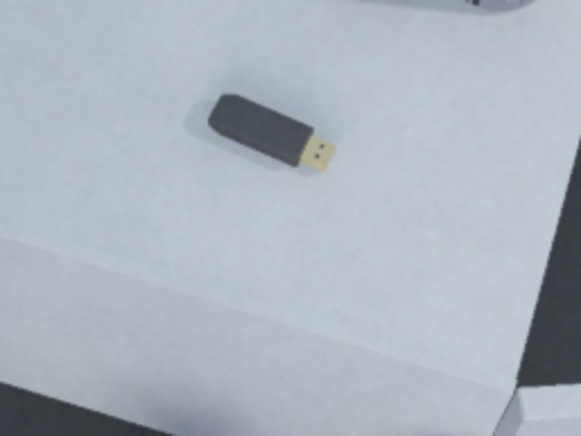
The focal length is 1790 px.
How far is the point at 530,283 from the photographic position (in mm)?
736

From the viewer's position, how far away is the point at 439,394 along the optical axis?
0.732 metres

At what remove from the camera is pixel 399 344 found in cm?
71.8

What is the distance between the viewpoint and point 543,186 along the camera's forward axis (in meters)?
0.758

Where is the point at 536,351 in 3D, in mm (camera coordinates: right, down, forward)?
(125, 67, 900)

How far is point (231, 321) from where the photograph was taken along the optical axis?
73.2 cm

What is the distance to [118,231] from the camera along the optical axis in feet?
2.401

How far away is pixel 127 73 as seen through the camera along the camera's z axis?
0.767 meters

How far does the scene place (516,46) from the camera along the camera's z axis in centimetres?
78.9

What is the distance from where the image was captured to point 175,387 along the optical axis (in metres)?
0.811
